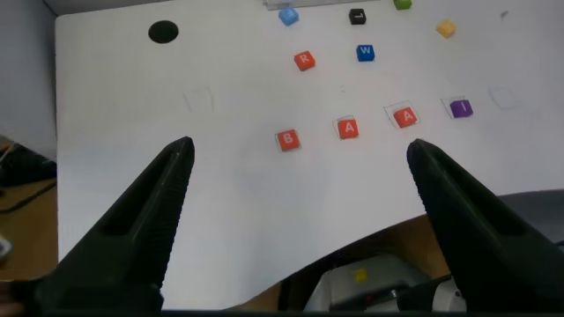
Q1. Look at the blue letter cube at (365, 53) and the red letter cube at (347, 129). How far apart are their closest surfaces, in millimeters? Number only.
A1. 142

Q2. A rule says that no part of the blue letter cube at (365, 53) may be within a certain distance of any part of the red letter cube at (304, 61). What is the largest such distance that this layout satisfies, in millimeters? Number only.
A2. 92

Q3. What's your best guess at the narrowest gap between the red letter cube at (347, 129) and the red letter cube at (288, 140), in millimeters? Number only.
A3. 75

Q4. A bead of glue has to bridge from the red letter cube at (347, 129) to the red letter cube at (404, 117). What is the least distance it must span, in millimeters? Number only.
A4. 82

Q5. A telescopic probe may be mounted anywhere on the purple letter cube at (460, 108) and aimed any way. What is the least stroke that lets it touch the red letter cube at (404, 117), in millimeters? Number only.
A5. 88

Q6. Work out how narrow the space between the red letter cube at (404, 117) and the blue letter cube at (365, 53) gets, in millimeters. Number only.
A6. 120

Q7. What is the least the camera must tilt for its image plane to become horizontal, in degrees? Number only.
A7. 21

